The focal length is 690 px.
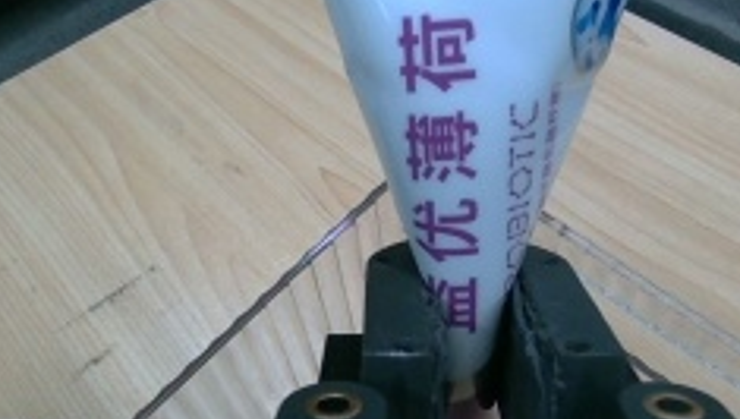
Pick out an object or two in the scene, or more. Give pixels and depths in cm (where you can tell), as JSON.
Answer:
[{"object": "white tube", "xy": [477, 33], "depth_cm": 6.6}, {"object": "clear ribbed plastic container", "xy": [256, 304]}]

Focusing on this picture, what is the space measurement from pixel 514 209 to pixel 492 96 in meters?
0.015

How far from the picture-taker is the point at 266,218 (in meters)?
0.284

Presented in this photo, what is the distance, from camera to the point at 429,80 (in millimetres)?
69

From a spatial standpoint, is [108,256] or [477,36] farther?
[108,256]

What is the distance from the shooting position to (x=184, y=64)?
35.1cm

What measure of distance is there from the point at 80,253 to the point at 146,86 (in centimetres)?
10.0

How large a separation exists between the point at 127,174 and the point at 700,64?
271mm

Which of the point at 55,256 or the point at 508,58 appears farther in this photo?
the point at 55,256

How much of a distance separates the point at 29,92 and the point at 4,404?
0.167 meters

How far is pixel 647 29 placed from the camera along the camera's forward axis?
13.60 inches

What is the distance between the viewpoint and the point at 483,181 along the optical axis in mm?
76

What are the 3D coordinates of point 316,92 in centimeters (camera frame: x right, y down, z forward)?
(-2.5, -5.5, 33.1)

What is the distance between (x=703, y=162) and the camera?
0.289 meters

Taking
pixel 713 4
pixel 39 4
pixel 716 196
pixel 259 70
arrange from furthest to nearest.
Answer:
pixel 39 4, pixel 713 4, pixel 259 70, pixel 716 196

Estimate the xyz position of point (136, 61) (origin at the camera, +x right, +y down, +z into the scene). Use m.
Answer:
(-0.117, -0.074, 0.355)

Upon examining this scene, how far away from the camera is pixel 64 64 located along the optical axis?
0.358 m

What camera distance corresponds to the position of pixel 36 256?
0.281 metres
